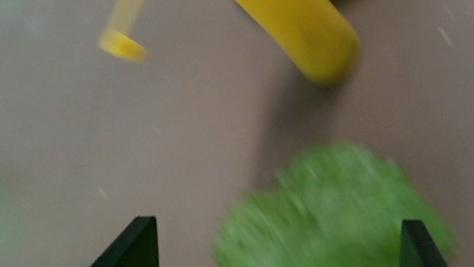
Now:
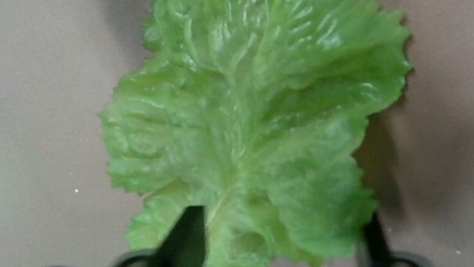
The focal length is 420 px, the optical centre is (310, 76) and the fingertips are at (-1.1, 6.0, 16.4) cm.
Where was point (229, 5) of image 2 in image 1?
[342, 177]
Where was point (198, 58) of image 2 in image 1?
[306, 201]
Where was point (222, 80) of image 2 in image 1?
[315, 221]
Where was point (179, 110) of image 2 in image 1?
[277, 230]
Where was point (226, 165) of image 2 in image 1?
out of view
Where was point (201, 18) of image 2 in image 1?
[321, 177]
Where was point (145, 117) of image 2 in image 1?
[255, 223]
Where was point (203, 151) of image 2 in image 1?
[280, 262]
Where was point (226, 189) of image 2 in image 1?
out of view
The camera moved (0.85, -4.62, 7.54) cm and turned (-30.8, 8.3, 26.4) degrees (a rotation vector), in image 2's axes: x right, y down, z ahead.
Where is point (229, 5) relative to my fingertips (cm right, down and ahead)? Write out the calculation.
In image 1: (342, 177)
Lens distortion: small
With the camera's turn undone = (342, 177) rotated by (30.8, -8.3, -26.4) degrees = (271, -58)
Shift in y = -58 - 5 = -63 px
Pixels from centre = -58 - 76 = -134 px
Depth = (focal length × move down - pixels from centre × move ahead) / shift = (420 × (-4.62) - (-134) × 7.54) / (-63) = (-1940.4 - (-1010.36)) / (-63) = -930.04 / (-63) = 14.8 cm
Right of the camera = (x - centre x) × depth / focal length = (229 - 310) × 14.8 / 420 = -2.9 cm
Down from the camera = (y - centre y) × depth / focal length = (5 - 76) × 14.8 / 420 = -2.5 cm
From the fingertips = (right, down, depth) - fingertips = (-2.9, -2.5, 14.8) - (-1.1, 6.0, 16.4) = (-1.8, -8.5, -1.6) cm
Between the fingers? no
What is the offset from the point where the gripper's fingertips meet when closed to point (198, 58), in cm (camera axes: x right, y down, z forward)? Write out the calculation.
In image 1: (306, 201)
Lens distortion: small
With the camera's turn undone = (306, 201) rotated by (30.8, -8.3, -26.4) degrees = (249, -20)
Shift in y = -20 - 58 = -78 px
Pixels from centre = -20 - 76 = -96 px
Depth = (focal length × move down - pixels from centre × move ahead) / shift = (420 × (-4.62) - (-96) × 7.54) / (-78) = (-1940.4 - (-723.84)) / (-78) = -1216.56 / (-78) = 15.6 cm
Right of the camera = (x - centre x) × depth / focal length = (198 - 310) × 15.6 / 420 = -4.2 cm
Down from the camera = (y - centre y) × depth / focal length = (58 - 76) × 15.6 / 420 = -0.7 cm
From the fingertips = (right, down, depth) - fingertips = (-4.2, -0.7, 15.6) - (-1.1, 6.0, 16.4) = (-3.1, -6.7, -0.8) cm
Between the fingers? no
